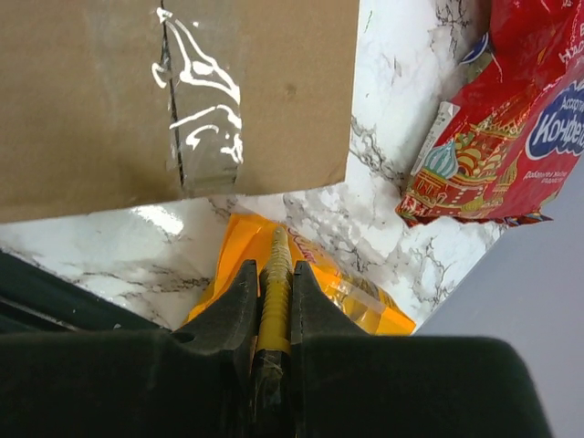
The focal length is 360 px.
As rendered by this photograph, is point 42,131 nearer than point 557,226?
Yes

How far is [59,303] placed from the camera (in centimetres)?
22.4

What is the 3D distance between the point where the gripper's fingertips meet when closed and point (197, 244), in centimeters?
11.6

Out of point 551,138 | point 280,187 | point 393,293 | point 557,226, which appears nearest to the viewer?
point 280,187

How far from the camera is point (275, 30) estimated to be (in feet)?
0.411

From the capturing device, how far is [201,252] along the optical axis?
25.2 centimetres

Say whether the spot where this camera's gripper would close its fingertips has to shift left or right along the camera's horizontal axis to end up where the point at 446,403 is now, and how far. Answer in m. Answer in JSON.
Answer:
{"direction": "right", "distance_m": 0.019}

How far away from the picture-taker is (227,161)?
137 millimetres

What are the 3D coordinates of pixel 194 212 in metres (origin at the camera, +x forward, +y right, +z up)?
(0.238, -0.066, 0.006)

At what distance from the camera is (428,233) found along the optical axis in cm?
34.8

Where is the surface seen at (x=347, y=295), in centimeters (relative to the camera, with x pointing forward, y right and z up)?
(23.9, 3.5, -5.0)

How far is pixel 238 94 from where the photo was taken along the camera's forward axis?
12.8 cm

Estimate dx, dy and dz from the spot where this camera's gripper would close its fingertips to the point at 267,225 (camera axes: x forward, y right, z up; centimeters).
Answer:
(8.2, -1.1, 1.6)

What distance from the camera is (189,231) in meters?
0.242

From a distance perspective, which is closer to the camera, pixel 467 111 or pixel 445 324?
pixel 467 111

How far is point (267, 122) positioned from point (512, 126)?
0.614 ft

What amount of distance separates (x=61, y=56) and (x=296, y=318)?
10.0 centimetres

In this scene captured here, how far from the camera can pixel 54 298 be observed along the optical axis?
22.1 cm

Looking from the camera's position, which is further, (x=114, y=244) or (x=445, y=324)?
(x=445, y=324)

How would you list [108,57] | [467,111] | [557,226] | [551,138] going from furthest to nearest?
[557,226] → [551,138] → [467,111] → [108,57]

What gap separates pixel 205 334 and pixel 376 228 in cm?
25.6

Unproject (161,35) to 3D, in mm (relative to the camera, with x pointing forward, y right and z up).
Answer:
(111, -42, 58)

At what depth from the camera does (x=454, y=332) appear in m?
0.415

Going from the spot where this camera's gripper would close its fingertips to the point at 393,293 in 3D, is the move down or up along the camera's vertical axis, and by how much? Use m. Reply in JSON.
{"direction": "down", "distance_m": 0.053}

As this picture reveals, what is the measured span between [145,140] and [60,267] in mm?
143

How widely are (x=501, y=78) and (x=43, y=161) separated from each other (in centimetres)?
28.6
